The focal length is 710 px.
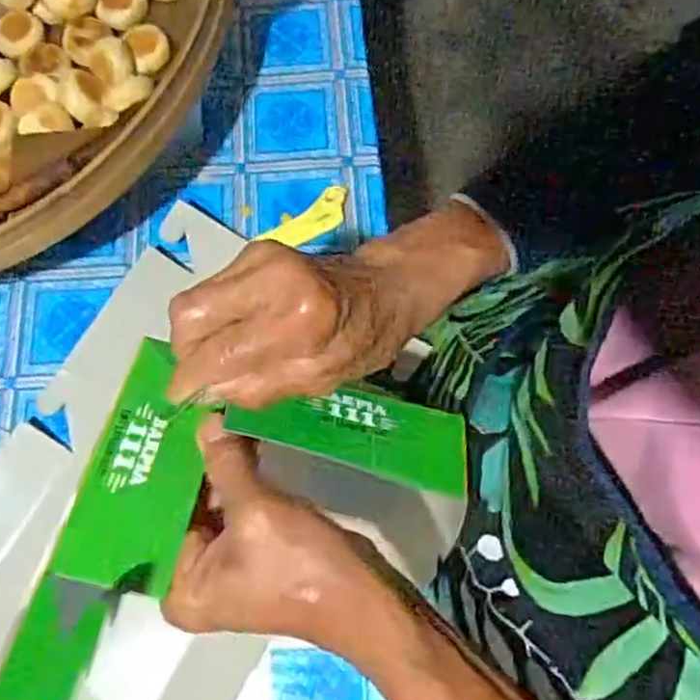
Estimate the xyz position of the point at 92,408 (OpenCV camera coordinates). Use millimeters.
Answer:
(-210, 47, 569)

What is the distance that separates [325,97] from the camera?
2.167 ft

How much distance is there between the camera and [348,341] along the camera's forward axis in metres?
0.34

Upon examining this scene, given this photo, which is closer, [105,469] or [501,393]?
[105,469]

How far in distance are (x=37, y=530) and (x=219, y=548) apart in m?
0.32

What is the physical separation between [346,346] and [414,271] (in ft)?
0.19

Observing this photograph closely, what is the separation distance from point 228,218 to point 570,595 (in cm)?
43.7

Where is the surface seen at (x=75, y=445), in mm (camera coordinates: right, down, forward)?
(-221, 77, 564)

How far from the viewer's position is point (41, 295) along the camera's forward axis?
59.4 cm

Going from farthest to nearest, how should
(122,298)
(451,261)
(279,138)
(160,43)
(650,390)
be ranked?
1. (279,138)
2. (122,298)
3. (160,43)
4. (451,261)
5. (650,390)

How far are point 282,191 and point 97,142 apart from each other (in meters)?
0.21

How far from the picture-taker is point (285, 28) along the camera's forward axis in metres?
0.67

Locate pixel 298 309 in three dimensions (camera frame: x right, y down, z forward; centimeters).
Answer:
(-2.3, -1.8, 31.5)

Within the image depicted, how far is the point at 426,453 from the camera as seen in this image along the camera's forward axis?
0.37 m

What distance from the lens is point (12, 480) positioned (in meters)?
0.55

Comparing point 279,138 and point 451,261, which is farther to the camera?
point 279,138

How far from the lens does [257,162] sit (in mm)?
637

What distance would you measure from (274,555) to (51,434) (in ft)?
1.09

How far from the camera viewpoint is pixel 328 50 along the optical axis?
668 millimetres

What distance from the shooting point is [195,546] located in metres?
0.31

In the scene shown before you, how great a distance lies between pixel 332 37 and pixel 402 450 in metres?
0.47

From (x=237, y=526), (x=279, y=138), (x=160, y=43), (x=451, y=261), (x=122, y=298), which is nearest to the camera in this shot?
(x=237, y=526)

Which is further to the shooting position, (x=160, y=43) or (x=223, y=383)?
(x=160, y=43)
